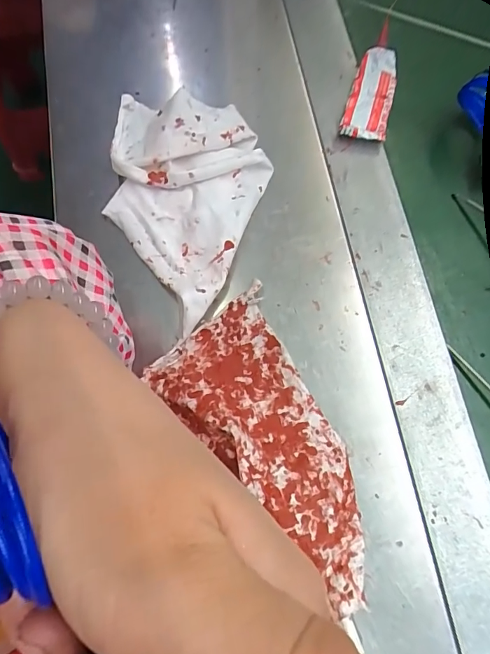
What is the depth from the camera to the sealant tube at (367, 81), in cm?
35.0
